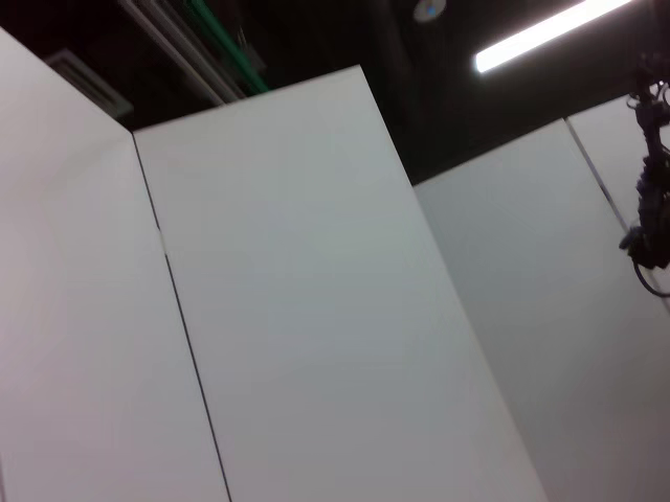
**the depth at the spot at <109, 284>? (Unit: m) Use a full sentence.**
From where the picture was taken, the spot at <109, 284> is about 0.775 m away.

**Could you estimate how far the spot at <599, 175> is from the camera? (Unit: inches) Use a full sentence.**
The camera sees the spot at <599, 175> at a depth of 58.5 in.

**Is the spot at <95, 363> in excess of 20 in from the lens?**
yes

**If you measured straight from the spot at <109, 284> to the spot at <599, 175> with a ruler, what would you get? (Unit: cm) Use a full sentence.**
Between the spot at <109, 284> and the spot at <599, 175>, the distance is 116.2 cm.

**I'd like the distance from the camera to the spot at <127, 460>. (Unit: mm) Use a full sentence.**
The spot at <127, 460> has a depth from the camera of 665 mm.

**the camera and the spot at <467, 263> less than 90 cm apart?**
no

